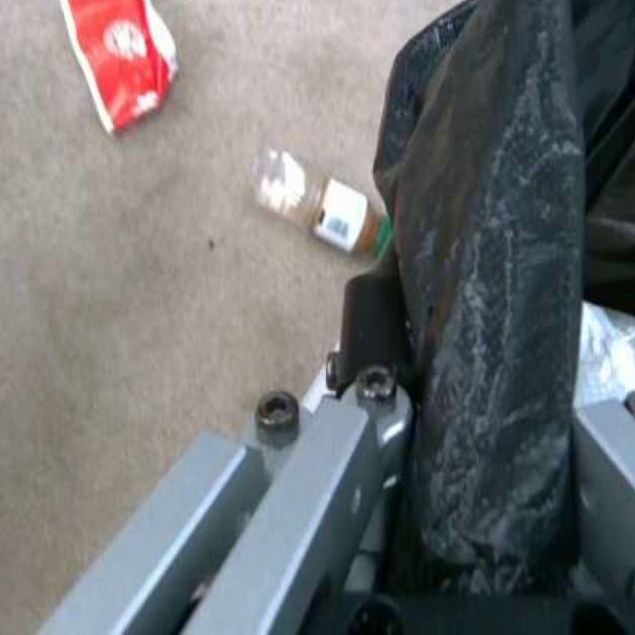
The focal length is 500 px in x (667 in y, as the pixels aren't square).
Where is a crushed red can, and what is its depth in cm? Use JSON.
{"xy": [122, 42], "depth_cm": 54.1}
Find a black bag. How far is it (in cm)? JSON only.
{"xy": [630, 128], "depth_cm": 17.3}
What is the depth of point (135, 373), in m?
0.44
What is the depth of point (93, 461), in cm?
39.7
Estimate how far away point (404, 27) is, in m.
0.81
